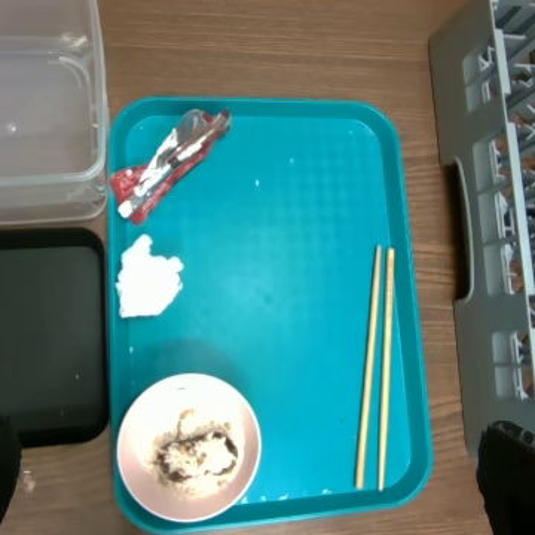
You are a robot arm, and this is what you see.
Prompt: Determine the physical width of the bowl at pixel (185, 393).
Response: 12.1 cm

Prompt: Please determine how far apart the teal plastic tray at pixel (274, 220) and the bowl at pixel (185, 393) are.
Response: 19.2 cm

Prompt: As seen in the photo, which lies farther from the camera: the teal plastic tray or the bowl at pixel (185, 393)?
Response: the teal plastic tray

